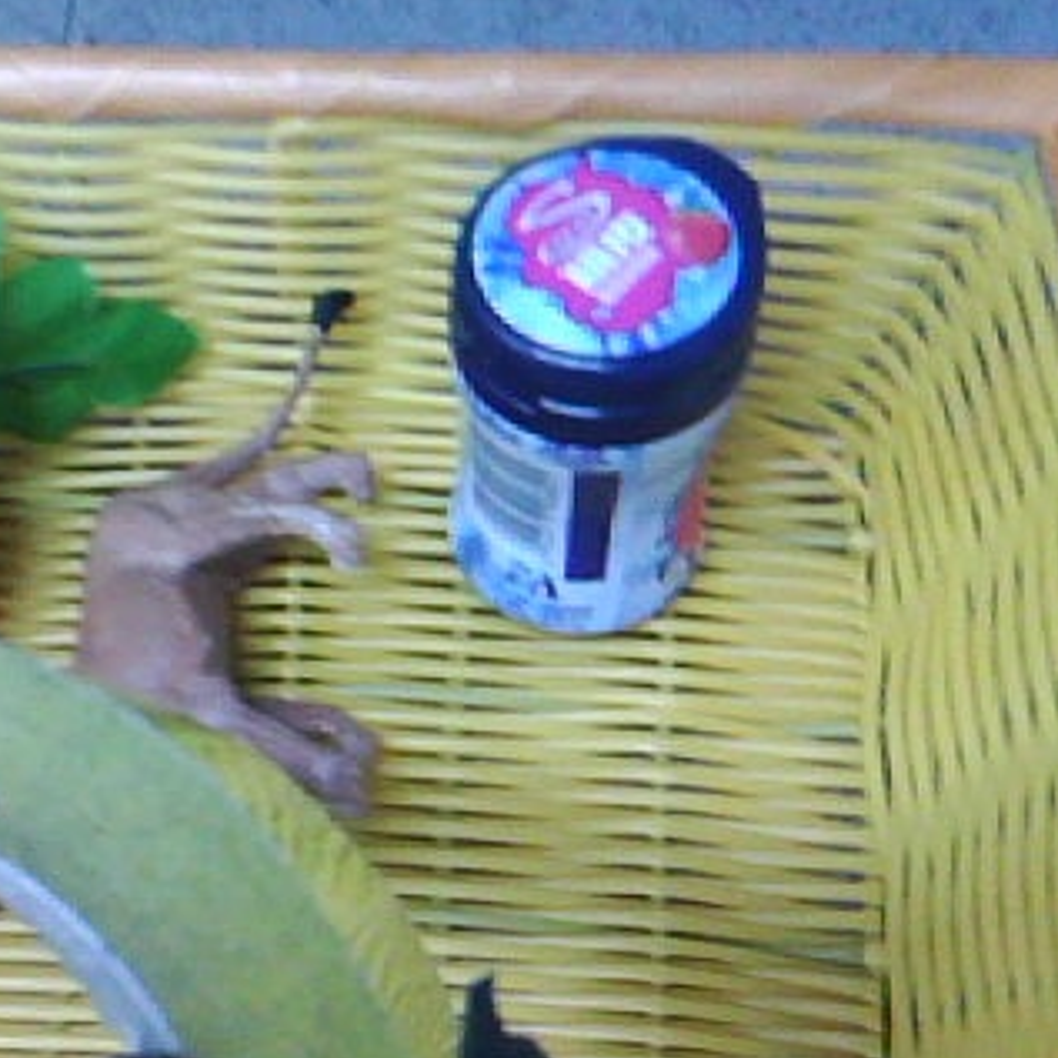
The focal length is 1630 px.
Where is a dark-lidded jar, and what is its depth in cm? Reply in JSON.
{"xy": [612, 255], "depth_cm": 25.6}
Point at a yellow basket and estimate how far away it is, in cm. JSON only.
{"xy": [862, 879], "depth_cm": 29.5}
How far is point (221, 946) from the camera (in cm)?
10.7
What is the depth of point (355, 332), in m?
0.321
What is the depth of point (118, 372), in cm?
32.5
